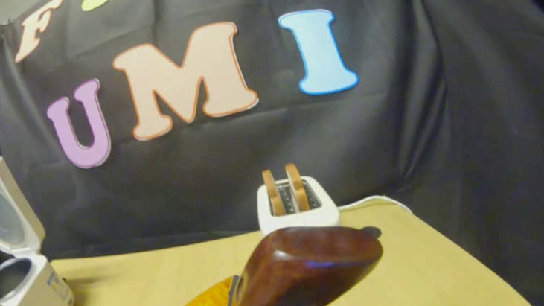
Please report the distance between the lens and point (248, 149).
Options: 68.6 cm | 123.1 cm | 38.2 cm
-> 68.6 cm
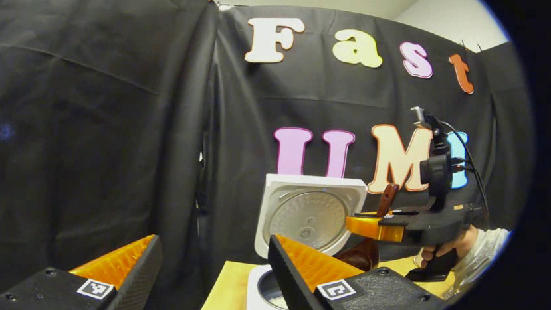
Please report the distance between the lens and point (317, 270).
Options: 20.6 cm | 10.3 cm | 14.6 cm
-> 10.3 cm
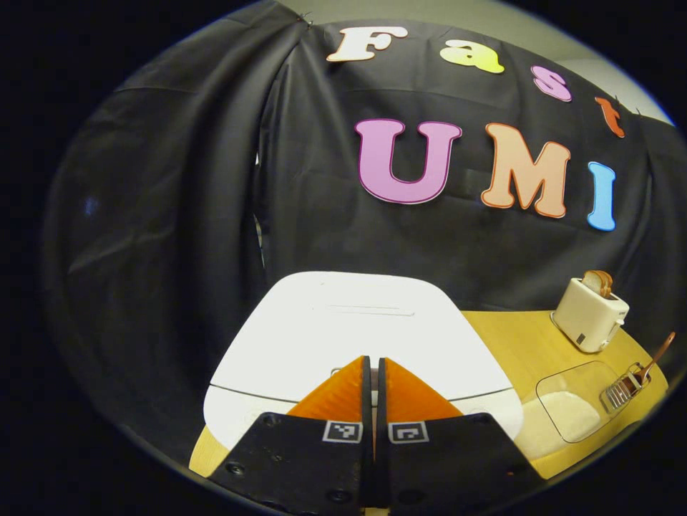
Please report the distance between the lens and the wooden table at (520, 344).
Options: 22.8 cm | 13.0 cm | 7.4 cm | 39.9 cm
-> 39.9 cm
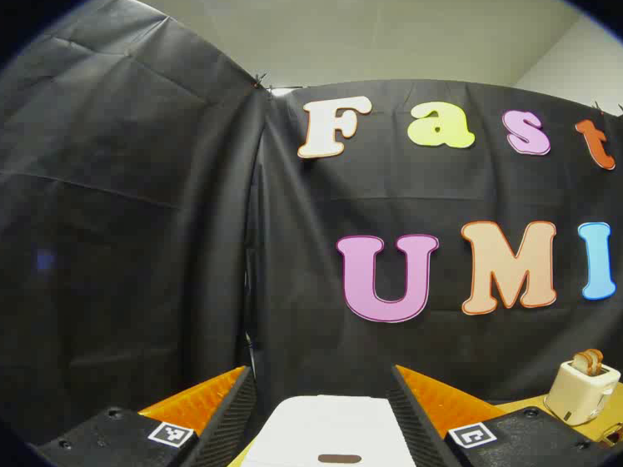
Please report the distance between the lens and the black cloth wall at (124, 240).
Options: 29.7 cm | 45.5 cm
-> 45.5 cm
